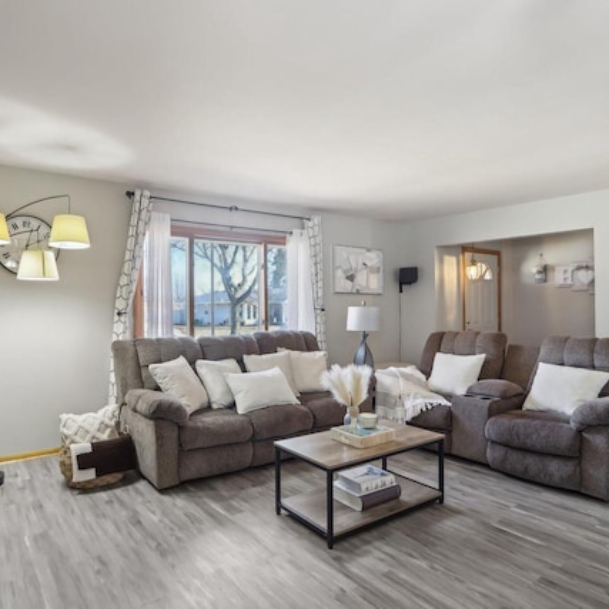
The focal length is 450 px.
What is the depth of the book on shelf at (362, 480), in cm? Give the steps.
Edges: (341, 487), (391, 473)
Real size ≈ 31.6 cm
Size in the image = sqrt((391 - 341)^2 + (487 - 473)^2) = 52 px
Depth = focal length * real size / size in the image = 450 * 31.6 / 52 = 273.5 cm
